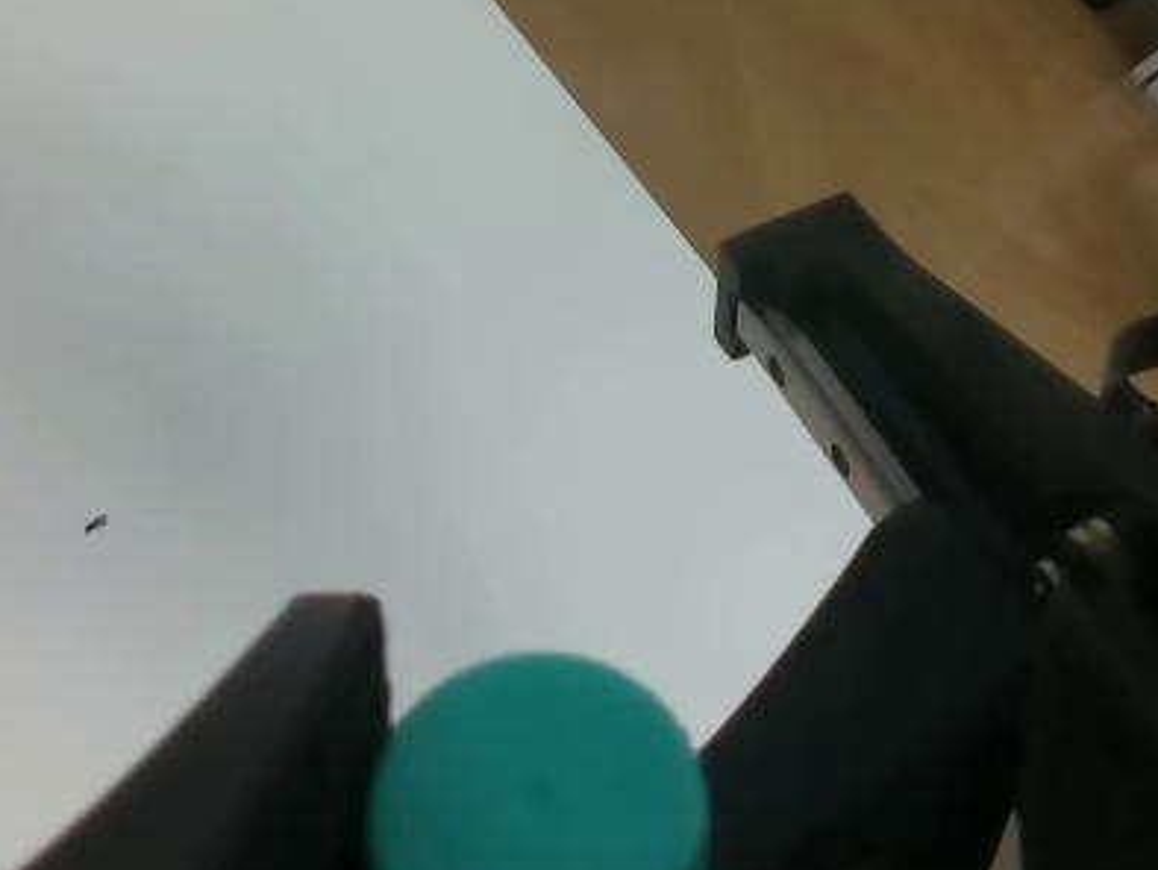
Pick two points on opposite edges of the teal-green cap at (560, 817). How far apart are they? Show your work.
True size ~ 1.9 cm
Endpoints: (368, 817), (706, 817)
Apparent size = 706 - 368 = 338 px
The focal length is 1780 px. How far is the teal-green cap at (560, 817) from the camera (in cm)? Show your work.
Depth = focal length * true size / apparent size = 1780 * 1.9 / 338 = 10.0 cm
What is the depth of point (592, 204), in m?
0.651
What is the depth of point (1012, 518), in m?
0.170
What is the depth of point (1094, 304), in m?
2.740
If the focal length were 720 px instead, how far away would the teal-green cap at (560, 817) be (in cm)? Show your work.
Depth = focal length * true size / apparent size = 720 * 1.9 / 338 = 4.0 cm
